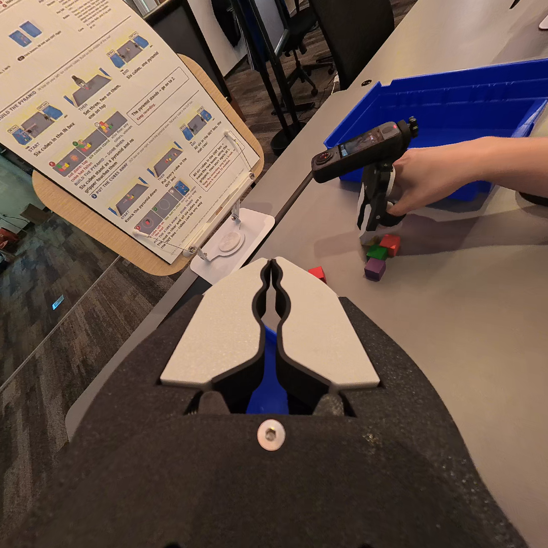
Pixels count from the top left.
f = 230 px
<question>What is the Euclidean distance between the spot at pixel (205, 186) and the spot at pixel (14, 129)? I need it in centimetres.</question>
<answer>~25 cm</answer>
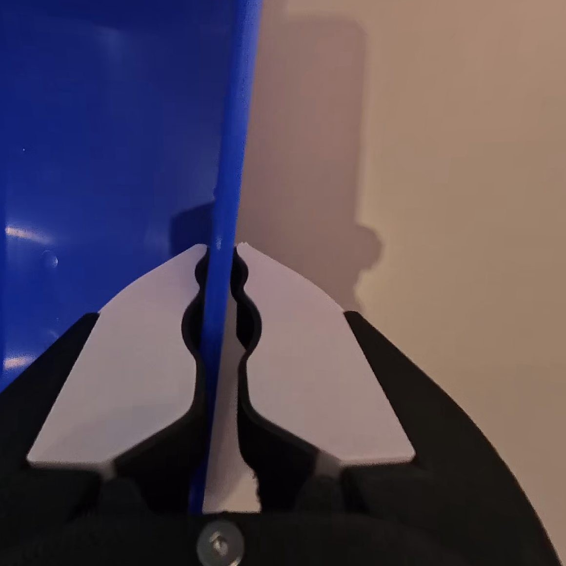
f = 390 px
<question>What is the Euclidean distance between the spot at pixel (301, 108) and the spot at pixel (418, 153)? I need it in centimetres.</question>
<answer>~5 cm</answer>
